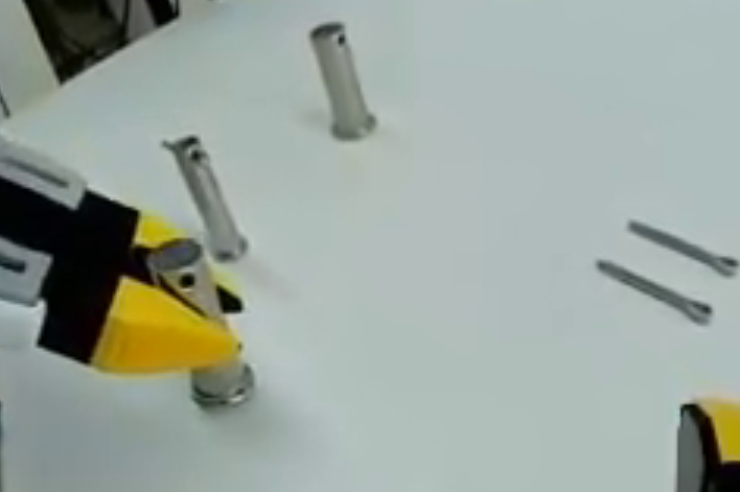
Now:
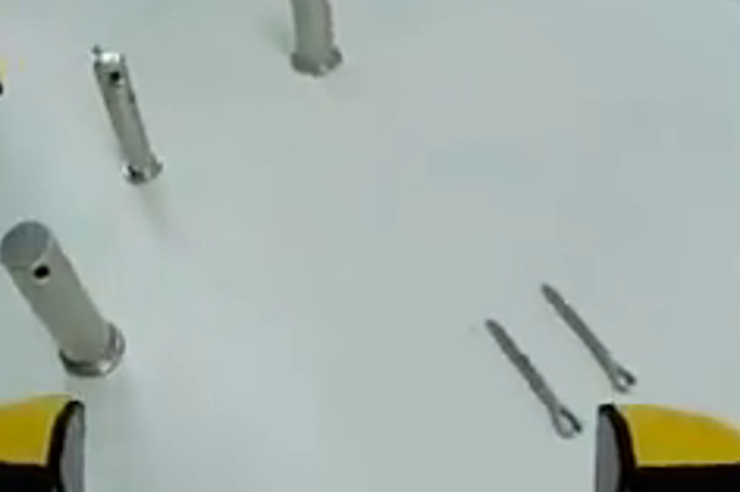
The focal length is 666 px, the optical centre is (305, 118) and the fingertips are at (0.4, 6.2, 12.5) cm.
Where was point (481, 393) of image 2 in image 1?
[614, 313]
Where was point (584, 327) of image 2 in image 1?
[678, 241]
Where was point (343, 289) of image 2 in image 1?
[457, 279]
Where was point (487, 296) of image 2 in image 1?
[583, 243]
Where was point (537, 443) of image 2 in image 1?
[672, 332]
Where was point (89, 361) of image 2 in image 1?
[221, 393]
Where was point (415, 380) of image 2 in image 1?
[553, 323]
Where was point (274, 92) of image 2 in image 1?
[325, 160]
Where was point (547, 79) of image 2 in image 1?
[559, 84]
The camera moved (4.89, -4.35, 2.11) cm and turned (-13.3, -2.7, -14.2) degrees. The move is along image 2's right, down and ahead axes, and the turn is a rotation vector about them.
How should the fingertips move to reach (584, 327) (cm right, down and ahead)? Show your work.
Match in image 1: (678, 241)
Lens distortion: large, but it has little effect on this depth
With the camera's turn undone = (678, 241) rotated by (13.3, 2.7, 14.2) degrees = (685, 179)
Shift in y = 179 - 327 = -148 px
Pixels from centre = 179 - 118 = 61 px
Depth = (focal length * move down - pixels from centre * move ahead) / shift = (666 * (-4.35) - 61 * 2.11) / (-148) = (-2897.1 - 128.71) / (-148) = -3025.81 / (-148) = 20.4 cm
Right of the camera: about 9.5 cm
Down from the camera: about 7.1 cm
From the fingertips = (right, down, depth) - fingertips = (9.5, 7.1, 20.4) - (0.4, 6.2, 12.5) = (9.1, 0.9, 7.9) cm
If I closed now, would that point be between the fingertips? no
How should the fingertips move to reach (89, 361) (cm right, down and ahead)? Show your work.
Match in image 1: (221, 393)
Lens distortion: too large to triangulate
Depth by eye: about 21.7 cm
Right of the camera: about -7.7 cm
Down from the camera: about 8.7 cm
From the fingertips = (right, down, depth) - fingertips = (-7.7, 8.7, 21.7) - (0.4, 6.2, 12.5) = (-8.1, 2.5, 9.2) cm
If I closed now, would that point be between the fingertips? no
